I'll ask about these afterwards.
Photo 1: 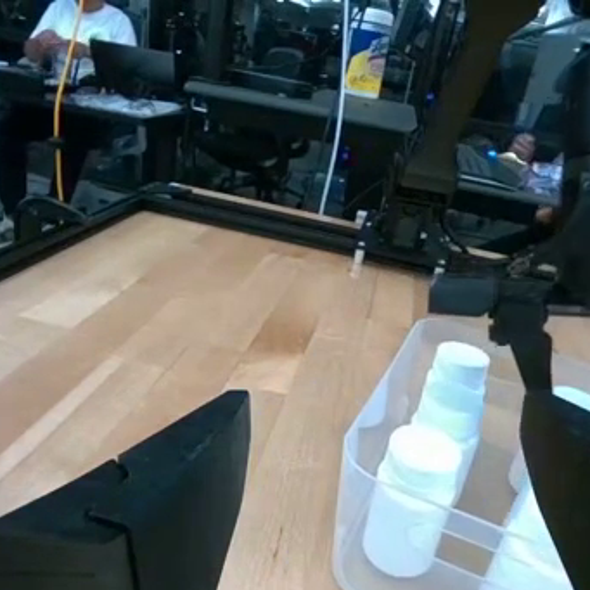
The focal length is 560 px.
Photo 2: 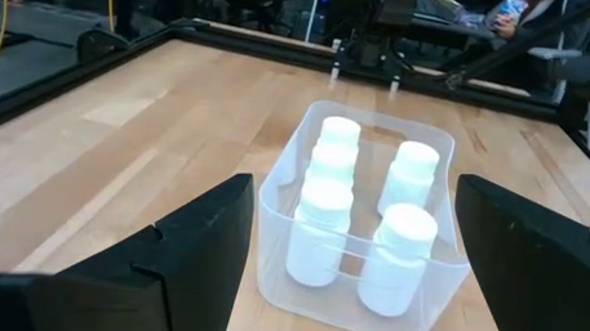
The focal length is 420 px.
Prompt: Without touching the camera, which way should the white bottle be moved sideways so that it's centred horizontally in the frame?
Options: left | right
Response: left

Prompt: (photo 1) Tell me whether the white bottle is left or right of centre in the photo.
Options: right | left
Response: right

